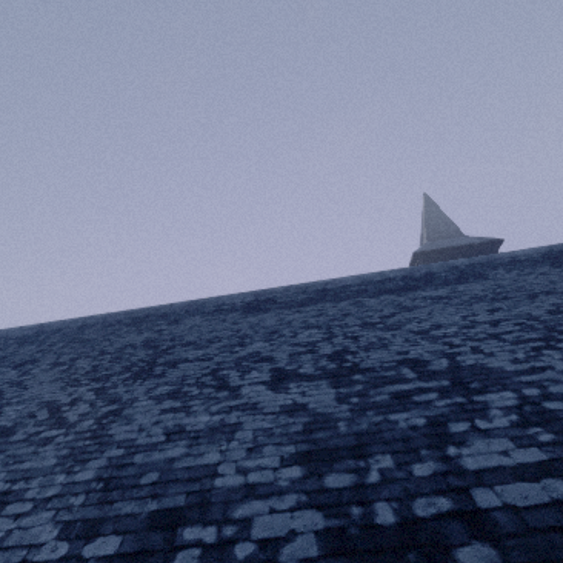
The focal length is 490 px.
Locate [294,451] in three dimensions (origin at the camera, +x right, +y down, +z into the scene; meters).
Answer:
(0.15, 1.98, 5.47)

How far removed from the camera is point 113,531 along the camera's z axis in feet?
15.2

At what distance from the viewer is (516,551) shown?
12.2ft

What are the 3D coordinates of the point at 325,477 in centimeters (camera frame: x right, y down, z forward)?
(46, 208, 495)

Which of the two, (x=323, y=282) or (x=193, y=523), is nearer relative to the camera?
(x=193, y=523)

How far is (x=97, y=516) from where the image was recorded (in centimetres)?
488

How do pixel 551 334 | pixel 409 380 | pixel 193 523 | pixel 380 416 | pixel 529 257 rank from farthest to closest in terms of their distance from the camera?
pixel 529 257, pixel 551 334, pixel 409 380, pixel 380 416, pixel 193 523

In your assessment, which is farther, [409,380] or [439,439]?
[409,380]

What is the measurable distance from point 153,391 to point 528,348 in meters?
5.79

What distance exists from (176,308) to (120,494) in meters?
7.33

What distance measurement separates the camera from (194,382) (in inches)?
307

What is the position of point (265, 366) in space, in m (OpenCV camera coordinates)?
(-0.27, 1.46, 8.03)

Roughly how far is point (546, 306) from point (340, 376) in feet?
14.4

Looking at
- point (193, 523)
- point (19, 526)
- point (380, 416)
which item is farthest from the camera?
point (380, 416)

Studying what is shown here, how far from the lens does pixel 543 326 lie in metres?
8.09

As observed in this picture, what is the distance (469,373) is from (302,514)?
348 cm

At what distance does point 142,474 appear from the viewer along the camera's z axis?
548cm

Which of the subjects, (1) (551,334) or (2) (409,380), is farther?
(1) (551,334)

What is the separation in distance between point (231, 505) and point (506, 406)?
343 centimetres

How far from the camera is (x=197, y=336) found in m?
10.2

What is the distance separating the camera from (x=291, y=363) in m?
8.00

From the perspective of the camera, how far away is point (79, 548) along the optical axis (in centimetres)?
446

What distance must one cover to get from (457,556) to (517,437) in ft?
6.04
